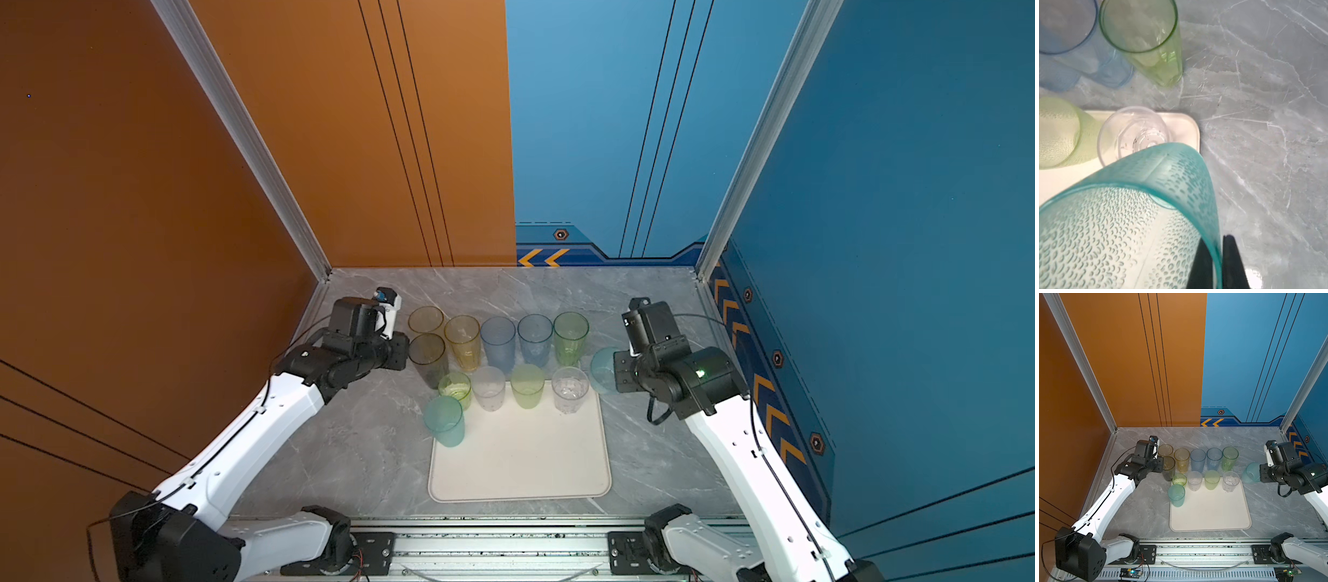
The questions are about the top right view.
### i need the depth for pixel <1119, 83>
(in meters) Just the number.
0.361

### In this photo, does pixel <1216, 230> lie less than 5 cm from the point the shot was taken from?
No.

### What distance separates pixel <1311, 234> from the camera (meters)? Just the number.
0.322

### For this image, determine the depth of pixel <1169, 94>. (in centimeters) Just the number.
37.0

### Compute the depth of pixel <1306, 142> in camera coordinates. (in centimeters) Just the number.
33.4

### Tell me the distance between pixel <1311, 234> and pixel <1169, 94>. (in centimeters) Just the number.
30.5

